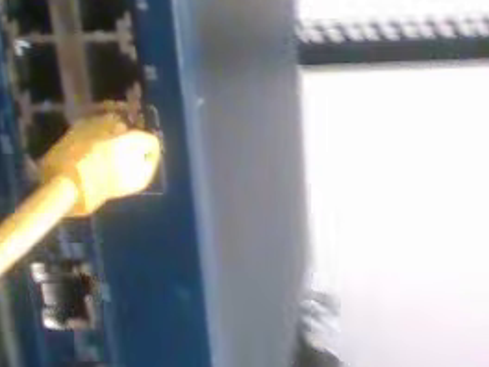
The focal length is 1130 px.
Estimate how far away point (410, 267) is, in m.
2.41
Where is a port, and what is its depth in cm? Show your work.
Pixel: (63, 280)
Edge pixels: (41, 293), (93, 293)
Size in the image = 93 - 41 = 52 px
True size ~ 1.1 cm
Distance = focal length * true size / size in the image = 1130 * 1.1 / 52 = 23.9 cm
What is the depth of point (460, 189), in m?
2.32
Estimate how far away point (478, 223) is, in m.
2.36
